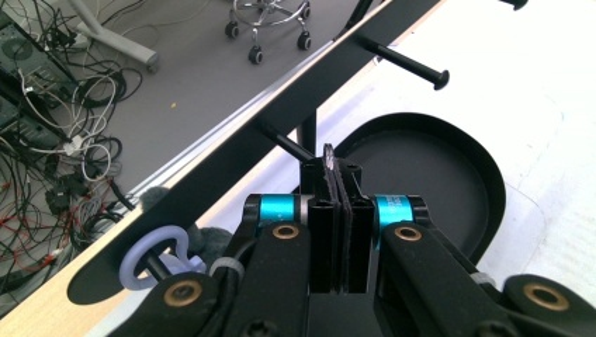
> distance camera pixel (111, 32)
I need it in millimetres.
~1424 mm.
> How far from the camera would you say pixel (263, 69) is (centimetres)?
~130.9 cm.
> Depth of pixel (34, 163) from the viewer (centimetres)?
~110.5 cm.
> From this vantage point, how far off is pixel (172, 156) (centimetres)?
~114.5 cm.
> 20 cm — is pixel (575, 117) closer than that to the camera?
No.
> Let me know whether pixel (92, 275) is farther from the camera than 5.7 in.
No.
